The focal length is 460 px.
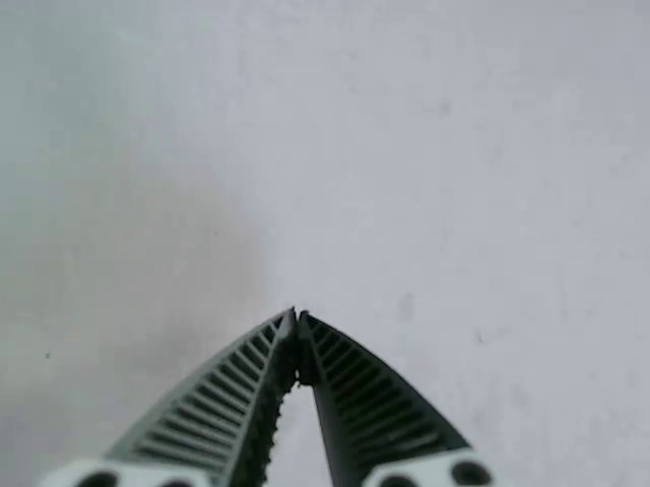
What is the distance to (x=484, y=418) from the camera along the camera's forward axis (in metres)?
0.16

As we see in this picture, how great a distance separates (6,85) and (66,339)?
9.7 centimetres

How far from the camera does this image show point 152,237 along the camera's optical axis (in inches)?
6.46

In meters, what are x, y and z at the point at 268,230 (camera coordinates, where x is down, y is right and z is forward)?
(-0.006, -0.020, 0.168)

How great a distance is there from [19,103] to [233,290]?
0.10 m

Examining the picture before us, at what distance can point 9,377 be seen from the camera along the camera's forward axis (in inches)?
6.04

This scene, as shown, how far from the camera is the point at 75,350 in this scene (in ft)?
0.51

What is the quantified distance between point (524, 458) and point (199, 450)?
127 mm

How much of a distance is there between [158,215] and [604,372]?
172mm

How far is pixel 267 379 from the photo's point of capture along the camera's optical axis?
0.10m

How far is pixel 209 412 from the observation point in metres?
0.09

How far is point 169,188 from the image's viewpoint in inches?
6.59

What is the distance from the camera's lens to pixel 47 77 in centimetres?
17.1

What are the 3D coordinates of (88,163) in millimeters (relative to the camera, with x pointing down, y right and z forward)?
(-30, -85, 167)

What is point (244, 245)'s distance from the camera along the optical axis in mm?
166

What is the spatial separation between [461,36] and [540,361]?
0.429ft

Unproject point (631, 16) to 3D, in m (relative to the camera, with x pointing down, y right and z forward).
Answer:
(-0.098, 0.131, 0.194)

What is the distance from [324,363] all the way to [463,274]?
0.08m
